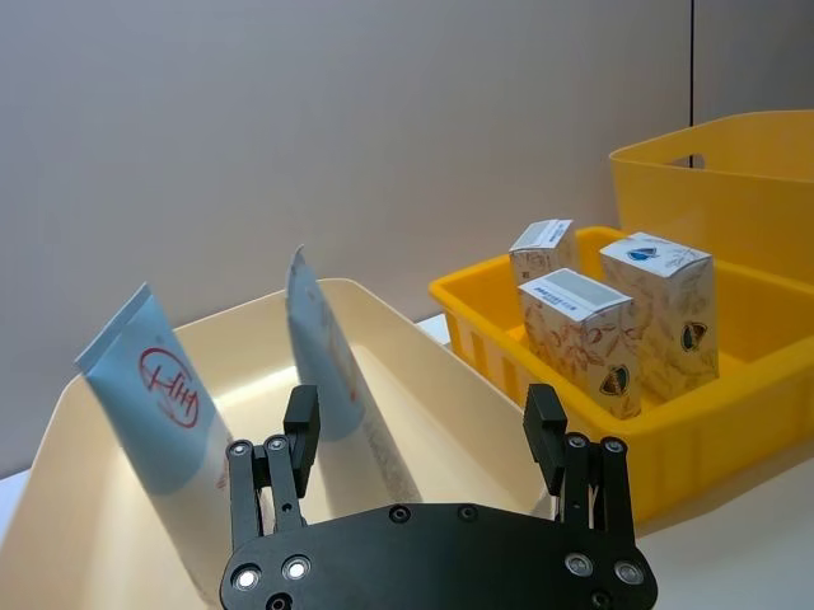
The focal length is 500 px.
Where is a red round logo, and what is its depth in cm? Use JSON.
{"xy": [168, 380], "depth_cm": 21.4}
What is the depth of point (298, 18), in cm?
40.0
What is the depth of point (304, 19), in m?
0.402
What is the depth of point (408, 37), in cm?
43.6
